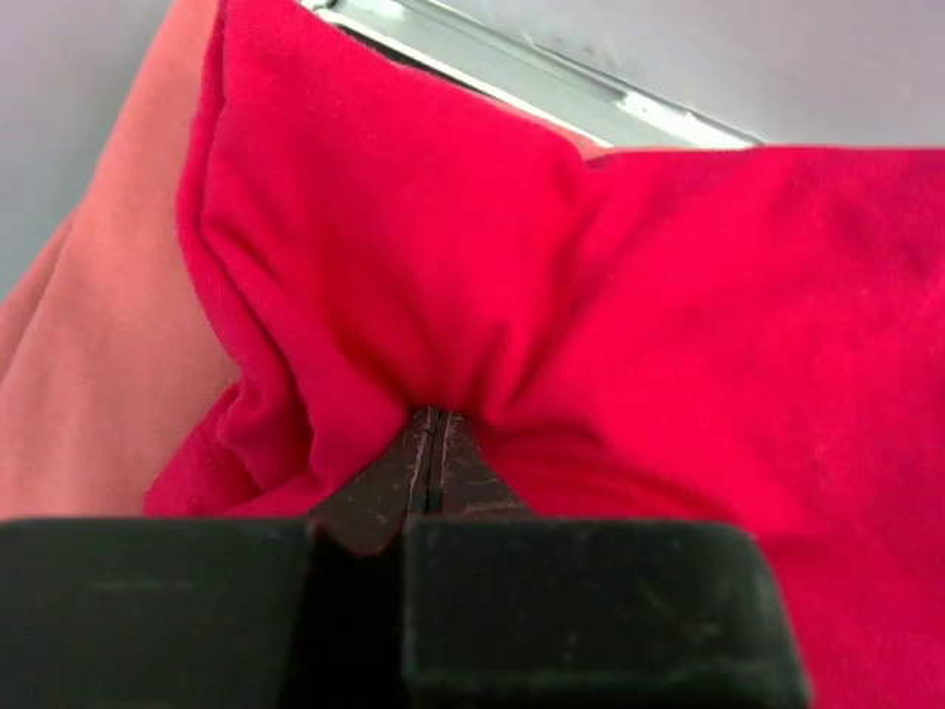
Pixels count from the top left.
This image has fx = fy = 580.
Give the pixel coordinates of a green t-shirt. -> Not in the image
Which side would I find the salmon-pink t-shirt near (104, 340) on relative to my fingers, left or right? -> left
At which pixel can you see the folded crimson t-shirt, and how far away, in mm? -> (665, 296), 151 millimetres
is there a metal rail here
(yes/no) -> Yes
